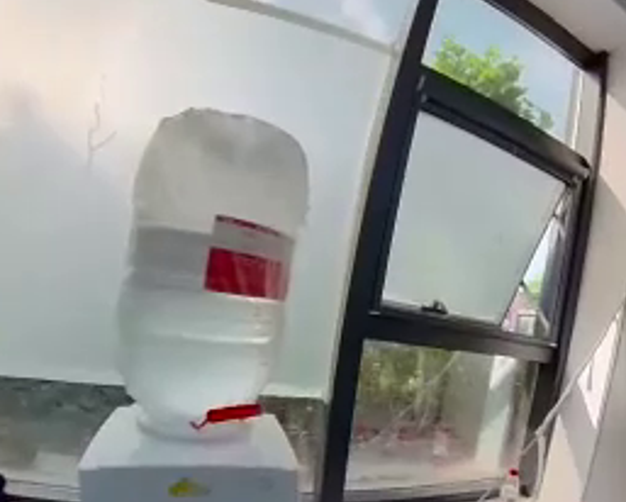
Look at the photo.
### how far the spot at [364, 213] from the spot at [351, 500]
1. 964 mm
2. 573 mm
1

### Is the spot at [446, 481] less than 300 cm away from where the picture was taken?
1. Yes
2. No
1

